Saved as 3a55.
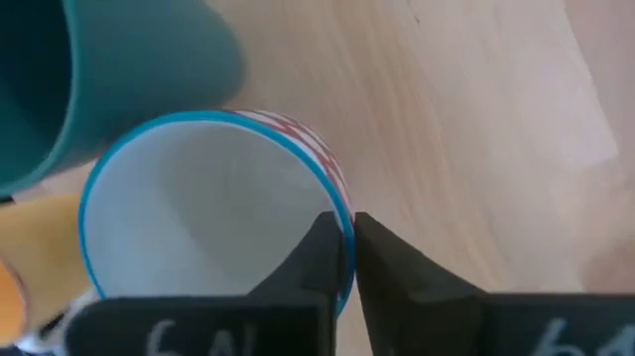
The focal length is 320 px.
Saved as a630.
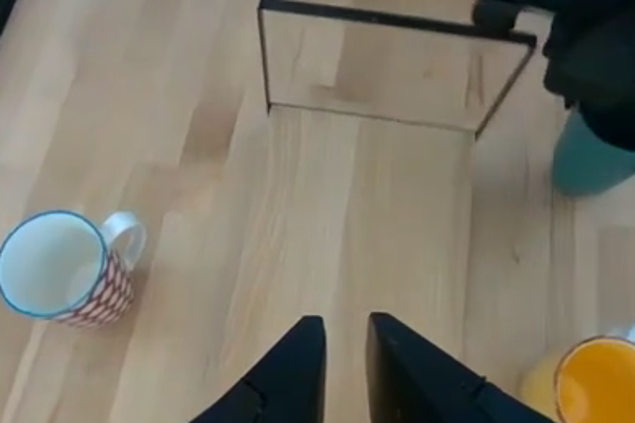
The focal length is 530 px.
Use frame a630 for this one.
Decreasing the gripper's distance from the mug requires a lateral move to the left.
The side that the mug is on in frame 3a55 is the left.
